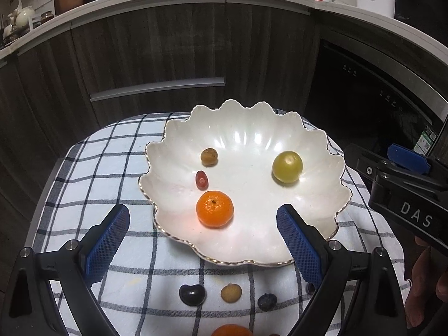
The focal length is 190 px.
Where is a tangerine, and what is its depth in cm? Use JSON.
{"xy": [214, 205], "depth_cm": 21.8}
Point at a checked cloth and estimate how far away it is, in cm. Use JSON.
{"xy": [97, 176], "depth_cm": 30.2}
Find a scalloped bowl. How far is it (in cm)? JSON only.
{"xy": [247, 138], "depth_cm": 34.0}
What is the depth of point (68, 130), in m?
0.796
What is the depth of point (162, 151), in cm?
27.7
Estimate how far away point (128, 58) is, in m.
0.621
